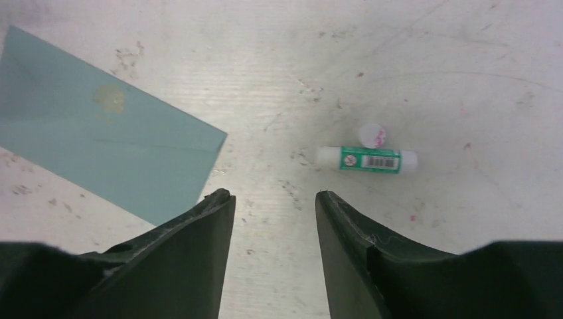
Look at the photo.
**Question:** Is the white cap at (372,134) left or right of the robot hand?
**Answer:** right

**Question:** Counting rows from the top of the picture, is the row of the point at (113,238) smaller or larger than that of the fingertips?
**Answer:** larger

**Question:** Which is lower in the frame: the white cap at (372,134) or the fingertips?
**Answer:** the fingertips

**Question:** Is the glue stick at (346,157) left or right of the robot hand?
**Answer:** right

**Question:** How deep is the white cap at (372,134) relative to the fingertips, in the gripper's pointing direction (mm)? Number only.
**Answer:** 76

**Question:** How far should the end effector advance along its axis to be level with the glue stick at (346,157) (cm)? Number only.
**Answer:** 6.7

